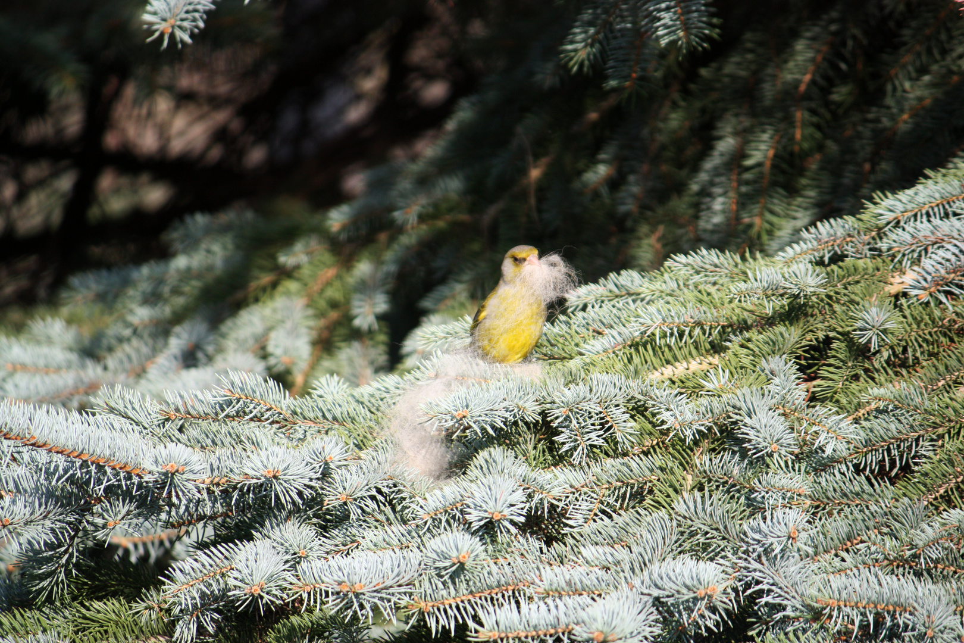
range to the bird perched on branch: 25.5 inches
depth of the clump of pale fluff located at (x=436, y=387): 22.0 inches
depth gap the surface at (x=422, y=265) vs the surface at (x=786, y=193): 6.1 inches
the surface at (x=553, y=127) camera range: 35.5 inches
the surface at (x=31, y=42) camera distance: 36.8 inches
